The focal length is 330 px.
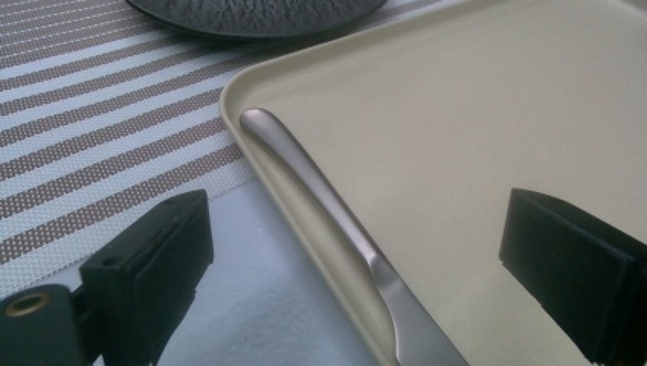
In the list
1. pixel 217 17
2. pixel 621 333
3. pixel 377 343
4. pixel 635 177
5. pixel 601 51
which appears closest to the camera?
pixel 621 333

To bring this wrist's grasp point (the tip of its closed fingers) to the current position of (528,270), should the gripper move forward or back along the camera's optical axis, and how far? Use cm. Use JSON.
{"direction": "back", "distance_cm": 2.9}

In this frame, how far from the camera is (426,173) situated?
176 mm

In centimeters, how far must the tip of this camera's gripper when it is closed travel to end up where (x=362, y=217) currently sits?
4.6

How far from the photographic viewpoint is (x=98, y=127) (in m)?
0.176

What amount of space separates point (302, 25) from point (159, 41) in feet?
0.319

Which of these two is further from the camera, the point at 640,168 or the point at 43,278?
the point at 640,168

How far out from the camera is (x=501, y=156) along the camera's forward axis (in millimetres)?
187

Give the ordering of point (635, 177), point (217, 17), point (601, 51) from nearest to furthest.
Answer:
point (635, 177) → point (217, 17) → point (601, 51)

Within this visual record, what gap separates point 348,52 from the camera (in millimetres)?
220

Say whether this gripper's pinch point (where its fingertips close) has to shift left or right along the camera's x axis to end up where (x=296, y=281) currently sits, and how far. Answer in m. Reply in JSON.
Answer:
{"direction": "left", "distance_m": 0.021}

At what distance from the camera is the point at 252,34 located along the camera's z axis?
0.650 feet

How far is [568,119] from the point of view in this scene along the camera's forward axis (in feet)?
0.689

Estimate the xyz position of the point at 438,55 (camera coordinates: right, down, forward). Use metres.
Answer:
(0.081, -0.091, 0.234)

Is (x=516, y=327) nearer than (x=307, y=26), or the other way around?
(x=516, y=327)

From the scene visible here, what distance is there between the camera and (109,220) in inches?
5.81

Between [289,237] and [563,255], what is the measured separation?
0.342 feet

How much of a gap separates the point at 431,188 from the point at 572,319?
0.102m

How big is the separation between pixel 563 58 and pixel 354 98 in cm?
17.4

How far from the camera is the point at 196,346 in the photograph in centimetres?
12.3

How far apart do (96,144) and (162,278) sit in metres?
0.139

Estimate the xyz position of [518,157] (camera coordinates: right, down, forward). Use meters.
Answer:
(0.111, -0.015, 0.188)

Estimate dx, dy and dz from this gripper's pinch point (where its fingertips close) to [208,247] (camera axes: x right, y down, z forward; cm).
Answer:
(-4.1, 1.0, -2.5)

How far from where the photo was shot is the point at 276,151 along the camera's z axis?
17.1 centimetres

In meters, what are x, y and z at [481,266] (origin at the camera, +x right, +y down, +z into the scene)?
(0.072, 0.038, 0.150)

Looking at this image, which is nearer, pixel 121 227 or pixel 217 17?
pixel 121 227

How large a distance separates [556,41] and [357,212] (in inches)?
9.12
